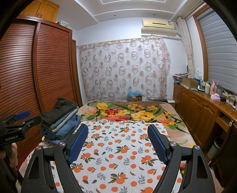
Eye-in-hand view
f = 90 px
Which sits in front relative to the camera, point (135, 153) or the floral blanket at pixel (133, 113)?
Answer: point (135, 153)
Would you say point (149, 105) is behind point (165, 100), depth-wise, from the camera's view? Answer yes or no.
Answer: no
How far away does point (99, 71) sit from the point where this was shot?
Answer: 2.21m
Looking at this photo, what's the depth of point (89, 95)?
Answer: 2.47m
how far is it the floral blanket at pixel (133, 113) to point (99, 71)
Answer: 1.52m
please estimate depth for point (142, 116)
Answer: 1.07m
What is the Euclidean distance between point (135, 153) and point (89, 95)?
Answer: 2.36m
